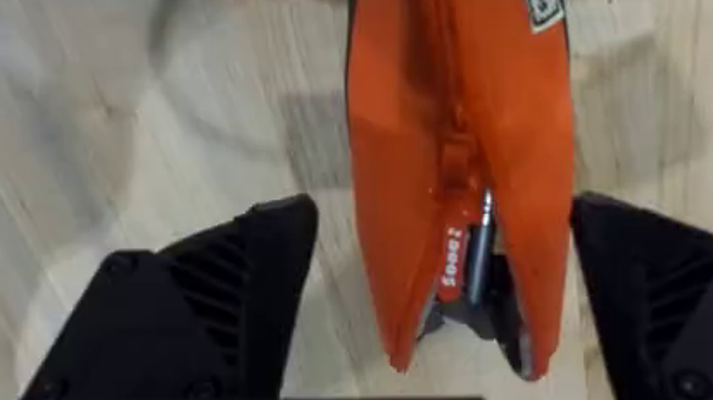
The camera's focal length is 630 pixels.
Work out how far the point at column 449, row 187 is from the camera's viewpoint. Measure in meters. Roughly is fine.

Around 0.21 m

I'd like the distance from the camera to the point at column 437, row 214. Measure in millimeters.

Around 220 mm

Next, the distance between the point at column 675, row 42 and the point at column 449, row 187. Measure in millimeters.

Around 144 mm

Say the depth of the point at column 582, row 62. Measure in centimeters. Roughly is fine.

Around 28 cm

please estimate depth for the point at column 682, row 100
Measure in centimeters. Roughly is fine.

Around 28 cm

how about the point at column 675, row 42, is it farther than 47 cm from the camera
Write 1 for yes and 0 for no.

0

